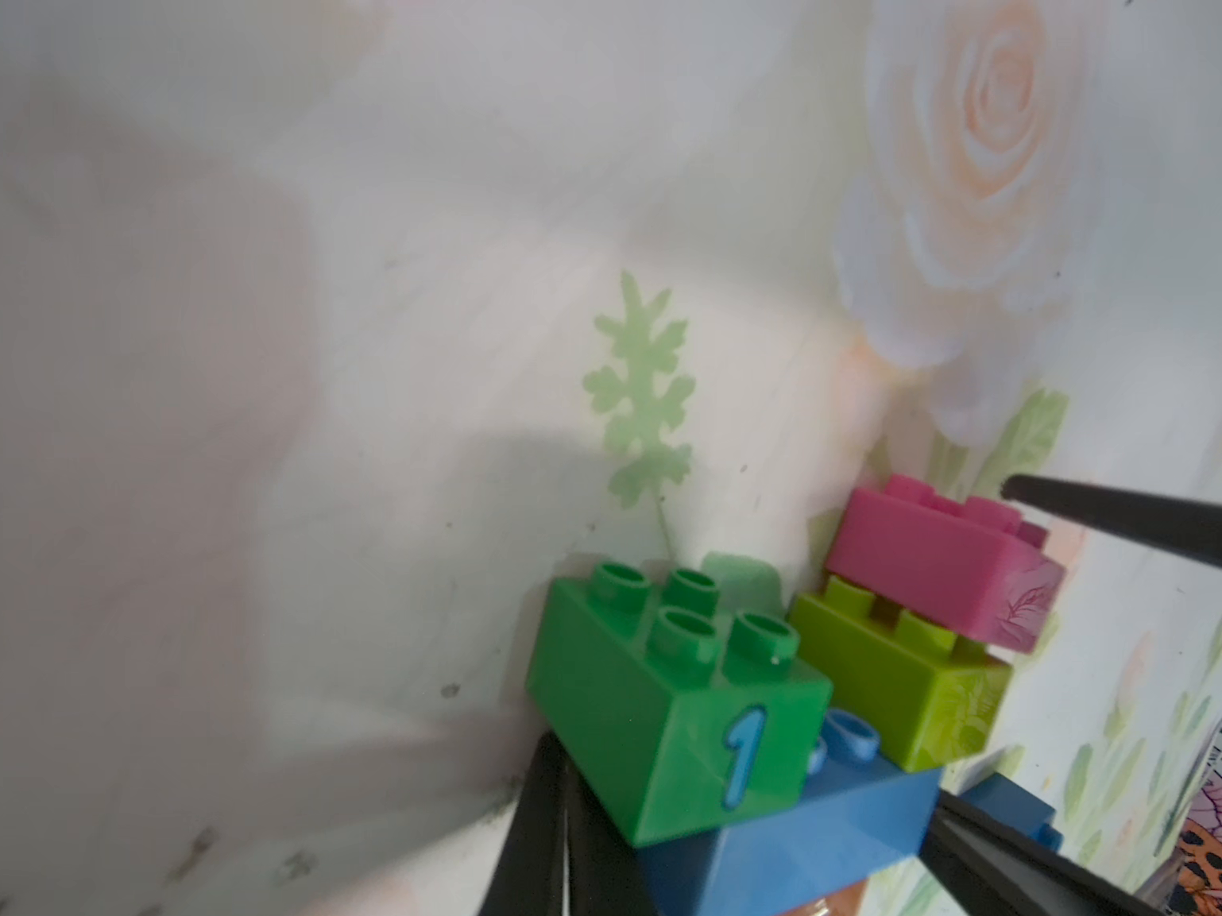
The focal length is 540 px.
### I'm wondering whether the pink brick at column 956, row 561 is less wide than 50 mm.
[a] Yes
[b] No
a

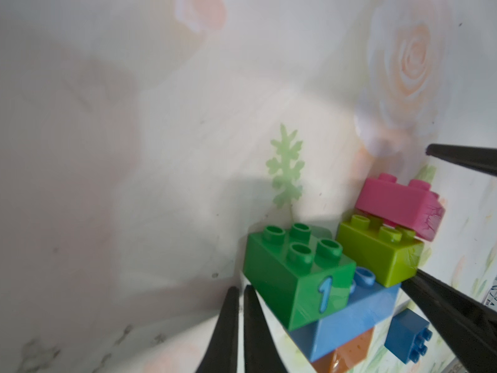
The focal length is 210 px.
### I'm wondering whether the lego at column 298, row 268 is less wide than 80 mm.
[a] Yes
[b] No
a

